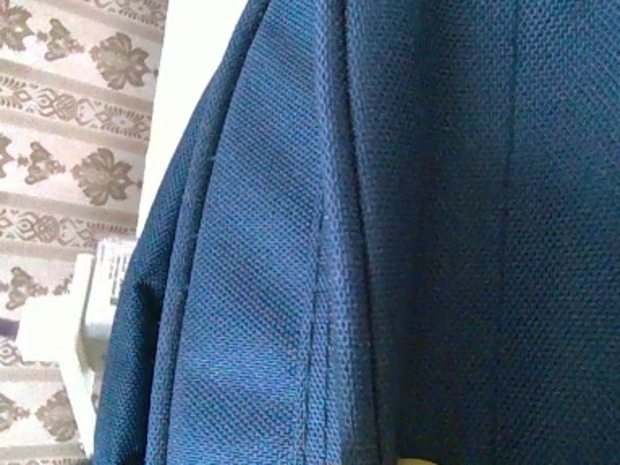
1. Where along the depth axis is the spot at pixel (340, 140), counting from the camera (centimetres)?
9.0 cm
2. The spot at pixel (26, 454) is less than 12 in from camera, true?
no
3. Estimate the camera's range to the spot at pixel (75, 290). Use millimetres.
232 mm
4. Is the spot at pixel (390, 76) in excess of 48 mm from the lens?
yes
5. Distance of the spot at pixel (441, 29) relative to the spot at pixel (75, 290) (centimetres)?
17.4 cm
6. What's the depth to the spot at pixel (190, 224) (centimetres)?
12.1 cm
